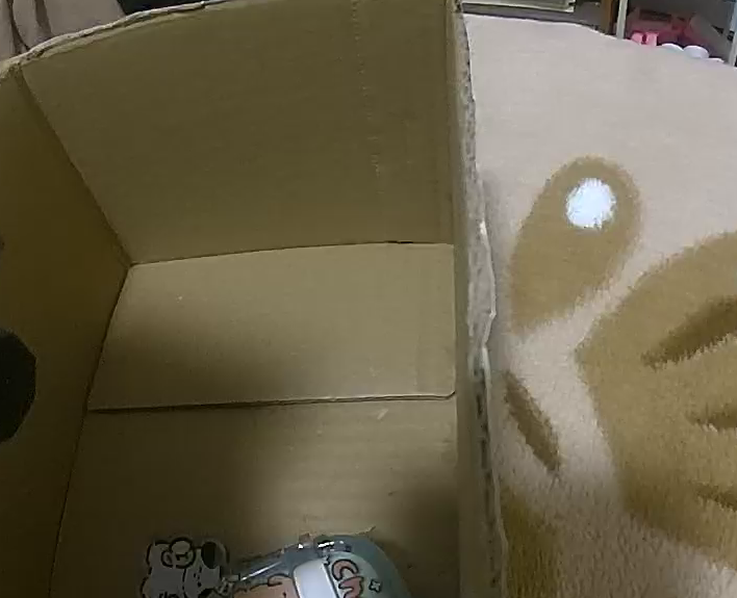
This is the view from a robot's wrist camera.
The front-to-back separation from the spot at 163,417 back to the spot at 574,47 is 5.7 inches.
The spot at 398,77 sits 7.5 inches from the camera.
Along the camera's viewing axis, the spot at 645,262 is 9.3 inches out.
